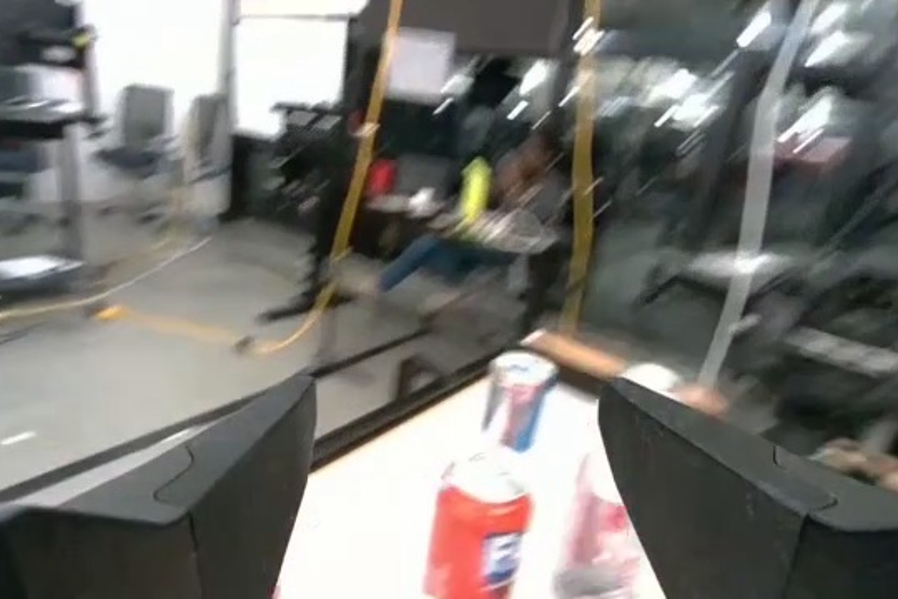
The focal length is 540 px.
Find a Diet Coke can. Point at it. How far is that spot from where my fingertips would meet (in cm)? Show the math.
Where the fingertips would meet: pixel (455, 399), depth ≈ 11.0 cm
Diet Coke can: pixel (521, 371), depth ≈ 46.9 cm
Forward = object depth - fingertip depth = 46.9 - 11.0 = 35.9 cm
Right of the fingertips ≈ 9.1 cm
Down from the fingertips ≈ 3.9 cm
Total distance = sqrt(forward^2 + right^2 + down^2) = sqrt(35.9^2 + 9.1^2 + 3.9^2) = 37.2 cm
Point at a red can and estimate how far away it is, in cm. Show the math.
Pixel: (484, 509)
Edge pixels: (435, 520), (522, 534)
Apparent size = sqrt((522 - 435)^2 + (534 - 520)^2) = 88 px
Physical size ≈ 5.4 cm
Distance = focal length * physical size / apparent size = 540 * 5.4 / 88 = 33.1 cm
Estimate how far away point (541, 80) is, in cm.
345.5
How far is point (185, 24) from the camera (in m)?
4.076
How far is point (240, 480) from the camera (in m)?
0.070
